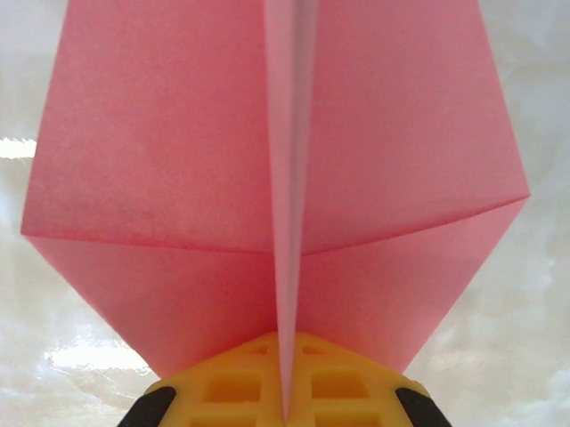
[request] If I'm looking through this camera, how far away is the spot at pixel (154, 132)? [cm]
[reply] 7.6 cm
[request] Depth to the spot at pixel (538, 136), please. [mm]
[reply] 86 mm
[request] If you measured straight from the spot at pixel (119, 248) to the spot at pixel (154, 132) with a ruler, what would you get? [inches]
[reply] 1.1 in
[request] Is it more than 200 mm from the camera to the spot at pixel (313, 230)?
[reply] no
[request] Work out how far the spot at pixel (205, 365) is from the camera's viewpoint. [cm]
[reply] 7.2 cm
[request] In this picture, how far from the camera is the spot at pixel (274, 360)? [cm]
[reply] 7.3 cm
